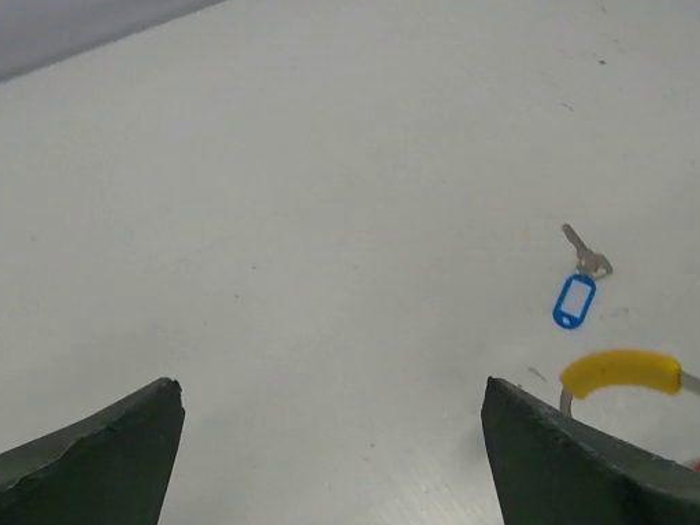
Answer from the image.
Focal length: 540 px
Q1. The blue tag located at (x=577, y=294) sideways from the fingers: how far?
A) left: 17.9 centimeters
B) right: 17.9 centimeters
A1. B)

Q2. Would the blue tag located at (x=577, y=294) remain out ahead of the end effector after it moves 40 centimeters forward?
A) No
B) Yes
A2. A)

